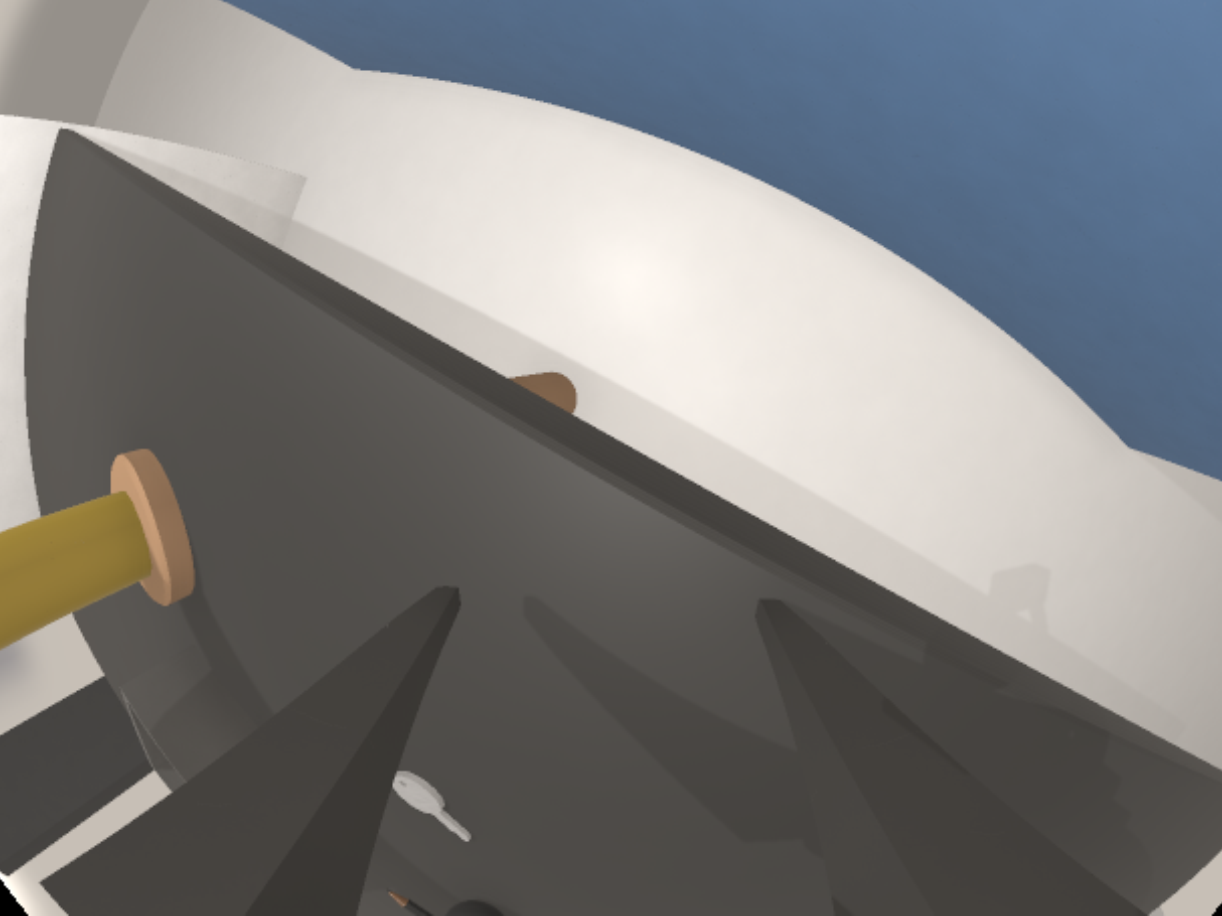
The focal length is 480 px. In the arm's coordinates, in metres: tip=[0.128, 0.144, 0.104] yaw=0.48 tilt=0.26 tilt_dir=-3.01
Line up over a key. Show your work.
Key: pixel (425, 800)
Spot straight below the gripper: (618, 587)
Offset right in the image ≈ -0.080 m
Offset up in the image ≈ -0.131 m
Image right, in the arm's axes = (cos(yaw), sin(yaw)) = (cos(0.48), sin(0.48)) = (0.887, 0.462)
Image up, in the arm's axes = (-sin(yaw), cos(yaw)) = (-0.462, 0.887)
Move = offset right * image right + offset up * image up = -0.080 * (0.887, 0.462) + (-0.131) * (-0.462, 0.887) = (-0.010, -0.153) m
Target = tip + move = (0.128, 0.144) + (-0.010, -0.153) = (0.118, -0.009) m
Distance to move = sqrt((-0.010)^2 + (-0.153)^2) = 0.153 m
Lined up to begin with (within 0.02 m)? 0.153 >= 0.02, so no
